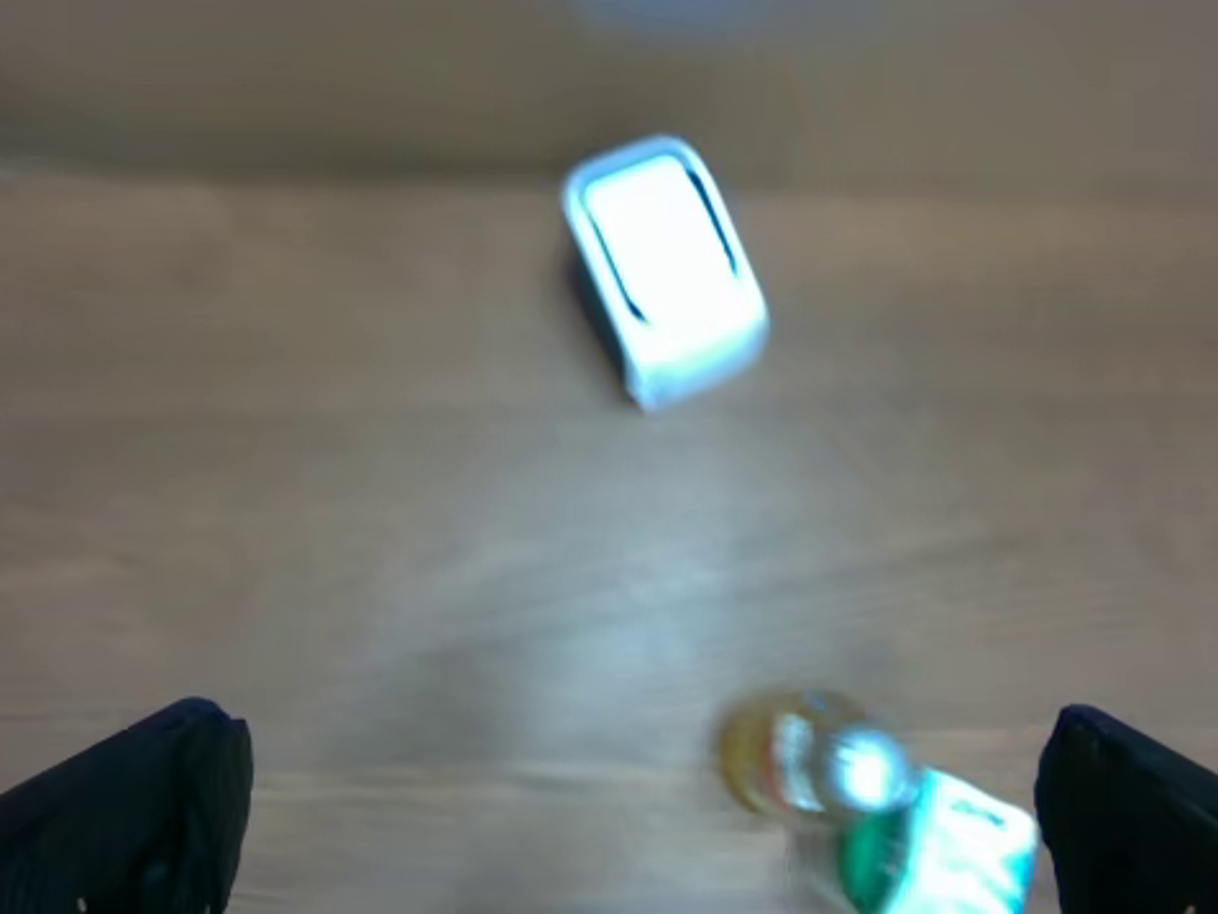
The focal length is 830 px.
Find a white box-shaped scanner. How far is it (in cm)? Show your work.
Location: (674, 277)
Edge pixels: (625, 146), (709, 385)
Size in pixels = sqrt((709 - 625)^2 + (385 - 146)^2) = 253 px
Real size: about 15.2 cm
Depth = focal length * real size / size in pixels = 830 * 15.2 / 253 = 49.9 cm
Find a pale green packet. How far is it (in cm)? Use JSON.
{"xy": [935, 858], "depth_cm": 35.8}
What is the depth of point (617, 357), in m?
0.538
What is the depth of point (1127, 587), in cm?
52.6
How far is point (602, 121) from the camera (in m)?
0.534
